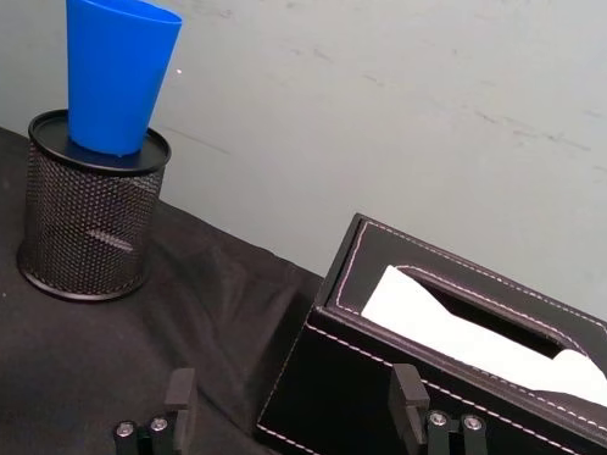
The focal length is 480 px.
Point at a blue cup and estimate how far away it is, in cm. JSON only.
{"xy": [122, 35], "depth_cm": 24.3}
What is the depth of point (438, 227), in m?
0.681
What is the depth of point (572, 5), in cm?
53.3
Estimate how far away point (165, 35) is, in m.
0.256
